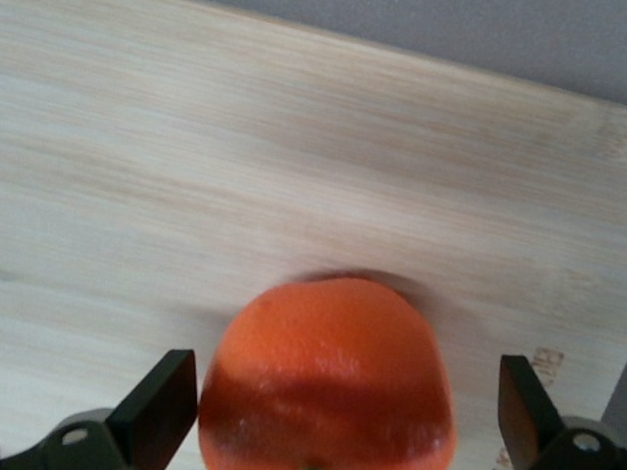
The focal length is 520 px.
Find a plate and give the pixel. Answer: Not in view.
